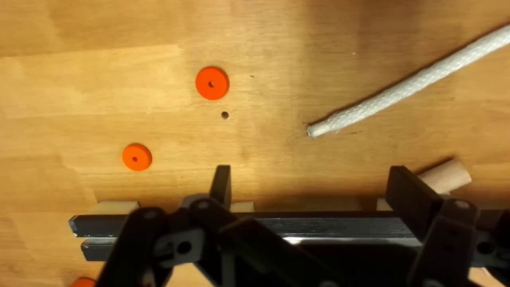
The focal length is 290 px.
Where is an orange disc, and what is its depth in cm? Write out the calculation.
Location: (211, 82)
Opposite edges: (195, 83), (228, 83)
Size in pixels = 228 − 195 = 33 px
Actual size ≈ 3.8 cm
Depth = focal length × actual size / size in pixels = 290 × 3.8 / 33 = 33.4 cm
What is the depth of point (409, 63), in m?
0.30
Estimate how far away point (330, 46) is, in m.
0.30
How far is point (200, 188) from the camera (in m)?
0.40
